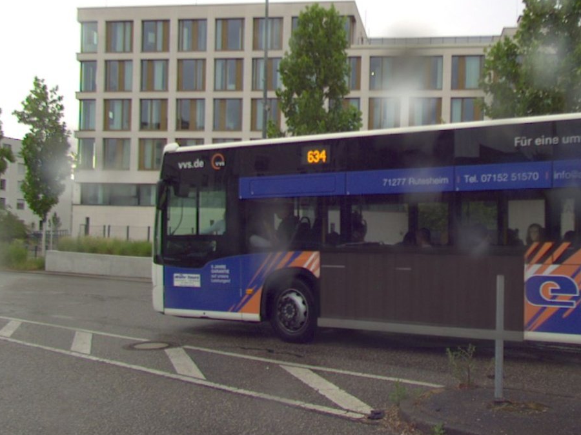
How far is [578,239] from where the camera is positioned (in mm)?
7000

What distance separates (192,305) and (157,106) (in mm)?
48493

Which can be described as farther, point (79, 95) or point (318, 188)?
point (79, 95)

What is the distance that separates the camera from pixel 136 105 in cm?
5578

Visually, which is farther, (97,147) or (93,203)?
(93,203)

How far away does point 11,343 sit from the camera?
9361mm

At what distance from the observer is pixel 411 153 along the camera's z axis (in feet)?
26.4

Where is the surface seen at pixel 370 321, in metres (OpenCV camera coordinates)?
(1.04, 1.30, 8.19)

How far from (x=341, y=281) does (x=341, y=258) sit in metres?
0.31

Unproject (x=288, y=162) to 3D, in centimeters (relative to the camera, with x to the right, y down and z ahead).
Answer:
(-1, -74, 885)

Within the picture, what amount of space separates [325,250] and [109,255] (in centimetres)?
1618

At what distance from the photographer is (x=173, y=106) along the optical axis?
181ft

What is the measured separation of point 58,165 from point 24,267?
13.5ft

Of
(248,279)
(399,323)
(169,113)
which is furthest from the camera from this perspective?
(169,113)

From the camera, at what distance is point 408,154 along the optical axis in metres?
8.06

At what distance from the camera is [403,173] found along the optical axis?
7.98 meters

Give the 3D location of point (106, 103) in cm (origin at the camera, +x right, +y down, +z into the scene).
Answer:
(-1567, -948, 5663)

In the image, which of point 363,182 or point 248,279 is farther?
point 248,279

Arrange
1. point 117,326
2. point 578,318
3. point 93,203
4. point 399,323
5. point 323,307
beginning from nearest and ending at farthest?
1. point 578,318
2. point 399,323
3. point 323,307
4. point 117,326
5. point 93,203

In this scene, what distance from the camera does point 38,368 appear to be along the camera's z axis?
2583cm

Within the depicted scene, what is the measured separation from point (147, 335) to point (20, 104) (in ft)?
64.1

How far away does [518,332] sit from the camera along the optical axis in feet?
23.8

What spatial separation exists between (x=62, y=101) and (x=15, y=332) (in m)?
18.0
